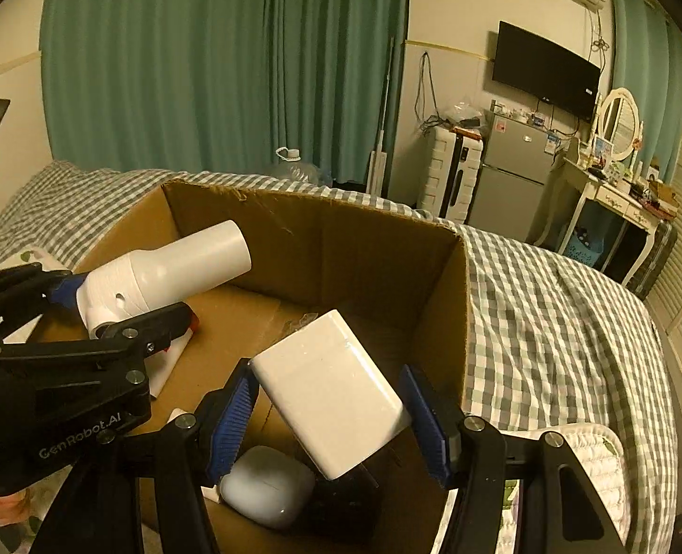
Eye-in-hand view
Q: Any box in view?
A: yes
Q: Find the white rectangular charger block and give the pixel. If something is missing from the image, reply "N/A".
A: (331, 392)
